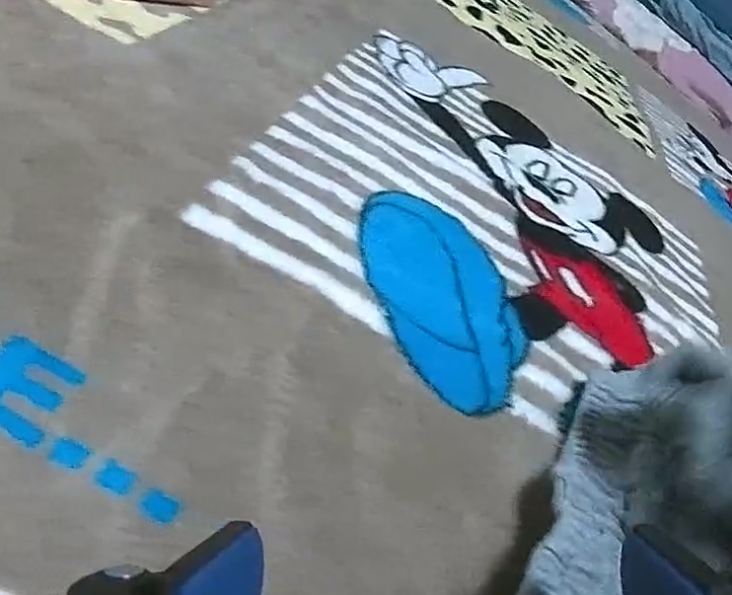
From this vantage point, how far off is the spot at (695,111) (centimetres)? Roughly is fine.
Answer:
106 cm.
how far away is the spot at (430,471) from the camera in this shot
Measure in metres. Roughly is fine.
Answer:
0.22 m.
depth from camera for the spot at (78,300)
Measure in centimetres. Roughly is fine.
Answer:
20 cm.
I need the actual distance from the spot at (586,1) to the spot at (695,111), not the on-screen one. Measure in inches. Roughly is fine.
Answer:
10 in.
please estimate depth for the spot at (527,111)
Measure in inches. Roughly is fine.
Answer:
21 in.
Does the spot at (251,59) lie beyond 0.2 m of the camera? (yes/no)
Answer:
Yes.
